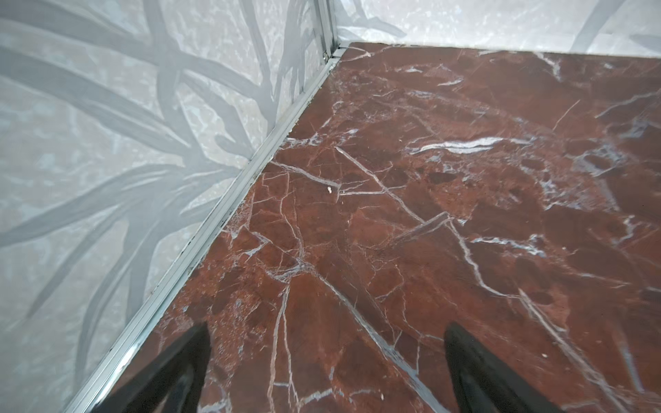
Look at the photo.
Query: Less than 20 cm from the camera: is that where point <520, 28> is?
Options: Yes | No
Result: No
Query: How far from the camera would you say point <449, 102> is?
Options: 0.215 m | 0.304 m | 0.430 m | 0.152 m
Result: 0.304 m
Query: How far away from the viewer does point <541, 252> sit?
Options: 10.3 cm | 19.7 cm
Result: 19.7 cm
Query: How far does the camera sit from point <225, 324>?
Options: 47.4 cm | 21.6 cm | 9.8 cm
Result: 21.6 cm
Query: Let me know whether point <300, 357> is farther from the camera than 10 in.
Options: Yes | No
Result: No
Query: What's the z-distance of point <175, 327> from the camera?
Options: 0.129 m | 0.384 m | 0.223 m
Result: 0.223 m
